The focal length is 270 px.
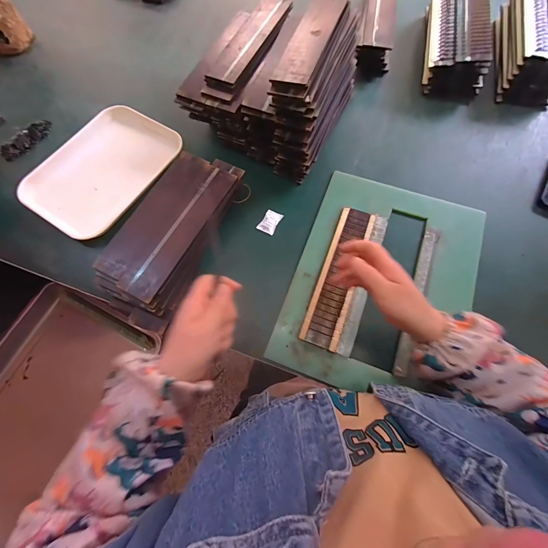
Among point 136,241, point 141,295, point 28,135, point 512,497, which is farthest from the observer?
point 28,135

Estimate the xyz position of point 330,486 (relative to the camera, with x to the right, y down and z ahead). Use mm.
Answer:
(37, 140, 176)

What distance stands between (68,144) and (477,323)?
31.36 inches

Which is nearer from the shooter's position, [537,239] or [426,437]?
[426,437]

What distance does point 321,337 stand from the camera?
0.439 m

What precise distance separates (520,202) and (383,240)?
0.919 ft

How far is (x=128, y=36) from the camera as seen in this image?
71.4cm

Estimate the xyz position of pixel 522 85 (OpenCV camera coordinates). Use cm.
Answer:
(52.3, -39.7, 56.4)

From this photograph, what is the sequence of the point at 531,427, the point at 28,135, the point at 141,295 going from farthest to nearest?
the point at 28,135, the point at 141,295, the point at 531,427

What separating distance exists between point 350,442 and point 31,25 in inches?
47.04

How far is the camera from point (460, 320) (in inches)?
12.41

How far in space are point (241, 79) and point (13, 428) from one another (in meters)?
0.967

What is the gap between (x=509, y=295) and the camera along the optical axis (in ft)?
1.530

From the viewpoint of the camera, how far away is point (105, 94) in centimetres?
66.1

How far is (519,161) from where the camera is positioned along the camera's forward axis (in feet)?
1.818

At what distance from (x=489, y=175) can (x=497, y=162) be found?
4.4cm

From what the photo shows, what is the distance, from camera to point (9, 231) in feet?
1.681

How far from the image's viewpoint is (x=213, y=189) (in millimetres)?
477

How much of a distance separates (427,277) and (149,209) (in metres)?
0.504

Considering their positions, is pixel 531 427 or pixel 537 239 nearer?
pixel 531 427

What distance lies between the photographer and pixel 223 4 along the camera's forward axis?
0.718 metres

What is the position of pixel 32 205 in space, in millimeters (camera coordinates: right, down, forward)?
(-468, -132, 518)

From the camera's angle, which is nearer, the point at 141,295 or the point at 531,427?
the point at 531,427
